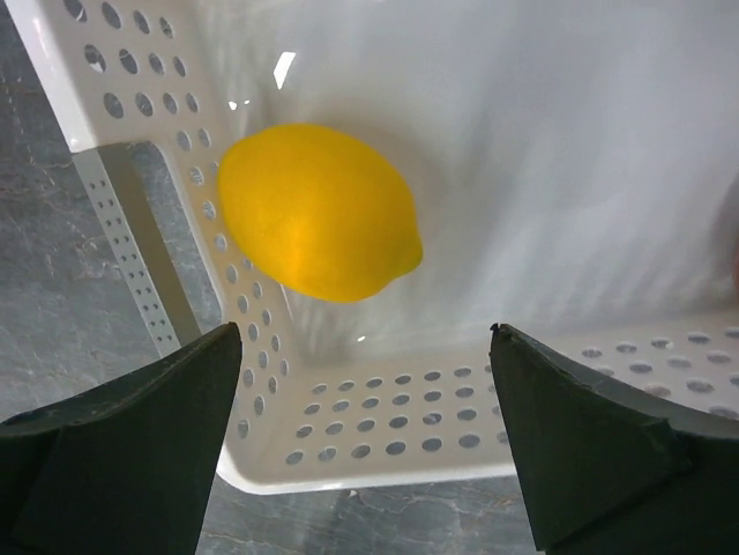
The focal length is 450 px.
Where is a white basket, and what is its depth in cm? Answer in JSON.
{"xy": [381, 452], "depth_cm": 18.3}
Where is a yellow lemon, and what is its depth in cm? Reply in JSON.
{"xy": [314, 213], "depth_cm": 16.1}
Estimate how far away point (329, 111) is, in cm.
20.6
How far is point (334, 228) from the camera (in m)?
0.163
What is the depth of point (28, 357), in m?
0.286
